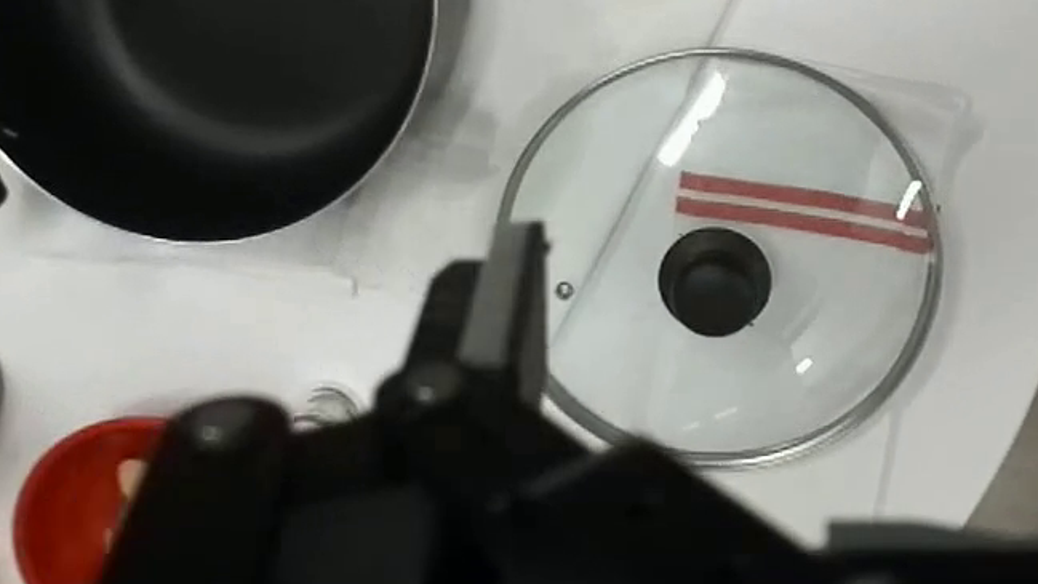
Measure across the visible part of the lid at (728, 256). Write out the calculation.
Actual size ≈ 24.6 cm
Edge pixels: (673, 54), (784, 456)
Apparent size = sqrt((784 - 673)^2 + (456 - 54)^2) = 417 px
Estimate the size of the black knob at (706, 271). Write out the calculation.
Actual size ≈ 5.7 cm
Edge pixels: (676, 241), (754, 319)
Apparent size = sqrt((754 - 676)^2 + (319 - 241)^2) = 110 px
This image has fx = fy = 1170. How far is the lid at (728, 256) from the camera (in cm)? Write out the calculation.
Distance from the camera = focal length * actual size / apparent size = 1170 * 24.6 / 417 = 69.0 cm
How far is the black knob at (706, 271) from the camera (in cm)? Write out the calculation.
Distance from the camera = focal length * actual size / apparent size = 1170 * 5.7 / 110 = 60.6 cm
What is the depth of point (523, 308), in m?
0.13
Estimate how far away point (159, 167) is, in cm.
63.1
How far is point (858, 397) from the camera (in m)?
0.68
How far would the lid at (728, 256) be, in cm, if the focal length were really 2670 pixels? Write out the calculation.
Distance from the camera = focal length * actual size / apparent size = 2670 * 24.6 / 417 = 157.5 cm
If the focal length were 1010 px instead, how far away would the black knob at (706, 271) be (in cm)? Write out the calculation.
Distance from the camera = focal length * actual size / apparent size = 1010 * 5.7 / 110 = 52.3 cm
